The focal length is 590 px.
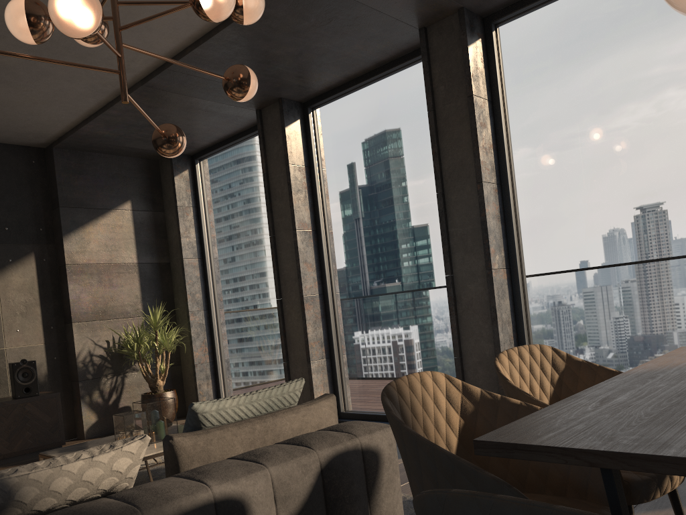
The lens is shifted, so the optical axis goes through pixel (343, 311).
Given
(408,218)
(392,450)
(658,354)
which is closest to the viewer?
(392,450)

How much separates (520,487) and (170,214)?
5939mm

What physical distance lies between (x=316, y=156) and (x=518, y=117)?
2024 millimetres

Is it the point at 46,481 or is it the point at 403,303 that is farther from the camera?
the point at 403,303

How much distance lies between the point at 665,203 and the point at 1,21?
13.9 feet

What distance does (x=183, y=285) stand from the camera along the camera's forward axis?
22.0 ft

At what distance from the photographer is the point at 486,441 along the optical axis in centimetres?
110

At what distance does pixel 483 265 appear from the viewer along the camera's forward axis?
412 cm

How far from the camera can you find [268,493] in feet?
5.96

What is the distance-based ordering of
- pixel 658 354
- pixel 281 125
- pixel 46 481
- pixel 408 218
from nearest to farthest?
pixel 46 481, pixel 658 354, pixel 408 218, pixel 281 125

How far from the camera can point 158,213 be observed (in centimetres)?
687

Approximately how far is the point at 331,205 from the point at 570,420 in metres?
4.46

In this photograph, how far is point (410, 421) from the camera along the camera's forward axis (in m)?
1.59

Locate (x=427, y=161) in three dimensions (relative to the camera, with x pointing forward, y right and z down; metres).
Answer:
(4.70, 0.67, -1.19)

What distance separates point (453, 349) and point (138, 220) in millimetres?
4124

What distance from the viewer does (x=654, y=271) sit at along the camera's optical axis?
3.63 m

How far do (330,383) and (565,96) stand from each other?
308 cm

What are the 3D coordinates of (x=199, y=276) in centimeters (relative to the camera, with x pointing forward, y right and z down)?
(681, -165, -40)

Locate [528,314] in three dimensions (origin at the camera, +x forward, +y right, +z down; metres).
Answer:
(4.21, 1.32, 0.02)

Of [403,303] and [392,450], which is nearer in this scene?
[392,450]

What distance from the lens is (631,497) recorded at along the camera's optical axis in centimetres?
170

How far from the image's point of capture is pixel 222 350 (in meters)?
6.80

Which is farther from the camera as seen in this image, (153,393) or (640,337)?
(153,393)
